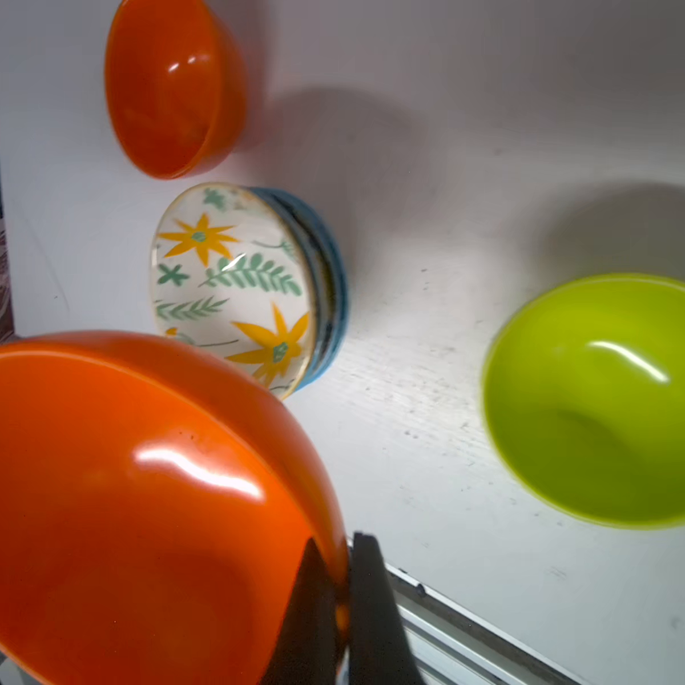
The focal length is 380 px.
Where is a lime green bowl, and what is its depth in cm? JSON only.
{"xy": [632, 386], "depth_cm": 20.3}
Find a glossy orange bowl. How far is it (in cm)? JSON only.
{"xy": [176, 77], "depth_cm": 28.3}
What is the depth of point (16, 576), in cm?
10.1
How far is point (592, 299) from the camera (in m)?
0.18
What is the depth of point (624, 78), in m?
0.19
